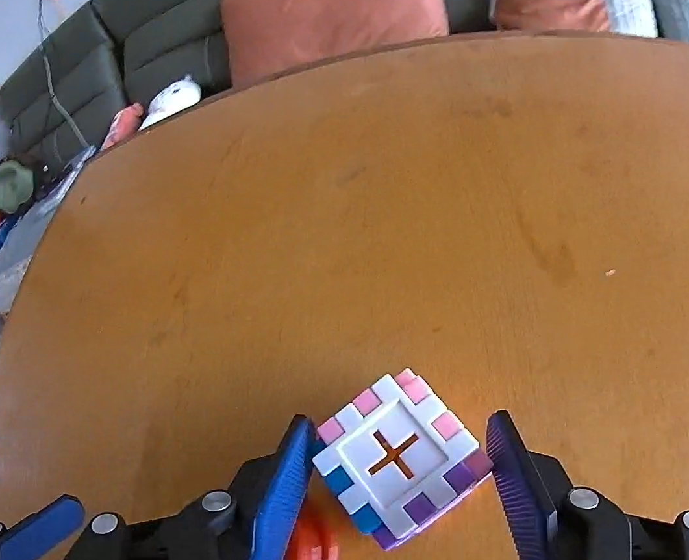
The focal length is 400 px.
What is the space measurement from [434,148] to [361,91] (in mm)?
100

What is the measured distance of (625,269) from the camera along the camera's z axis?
13.9 cm

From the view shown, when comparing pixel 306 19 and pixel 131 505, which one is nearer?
pixel 131 505

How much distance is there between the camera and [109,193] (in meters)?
0.330

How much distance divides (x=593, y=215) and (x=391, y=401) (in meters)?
0.133

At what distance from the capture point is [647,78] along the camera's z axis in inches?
8.26

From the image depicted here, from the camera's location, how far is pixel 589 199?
0.538 feet

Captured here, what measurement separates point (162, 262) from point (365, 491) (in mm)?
200

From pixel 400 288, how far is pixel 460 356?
0.132 ft

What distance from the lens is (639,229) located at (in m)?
0.147

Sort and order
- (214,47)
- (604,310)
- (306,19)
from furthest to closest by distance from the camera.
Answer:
1. (214,47)
2. (306,19)
3. (604,310)

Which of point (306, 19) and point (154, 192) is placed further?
point (306, 19)

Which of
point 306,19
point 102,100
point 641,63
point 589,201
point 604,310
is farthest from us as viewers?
point 102,100

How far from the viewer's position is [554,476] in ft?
0.242

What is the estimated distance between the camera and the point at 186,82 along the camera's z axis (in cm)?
98.4

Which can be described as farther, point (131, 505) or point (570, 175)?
point (570, 175)

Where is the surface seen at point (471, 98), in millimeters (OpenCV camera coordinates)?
(79, -122, 234)

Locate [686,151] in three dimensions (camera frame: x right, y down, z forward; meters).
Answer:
(0.198, -0.086, 0.163)

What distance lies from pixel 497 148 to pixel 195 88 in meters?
1.056

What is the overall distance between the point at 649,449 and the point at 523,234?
10.6 centimetres

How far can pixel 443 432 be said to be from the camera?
9.5cm

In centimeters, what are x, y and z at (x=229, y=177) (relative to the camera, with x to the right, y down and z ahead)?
(-8.0, -7.1, 26.1)

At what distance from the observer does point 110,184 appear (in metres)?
0.342
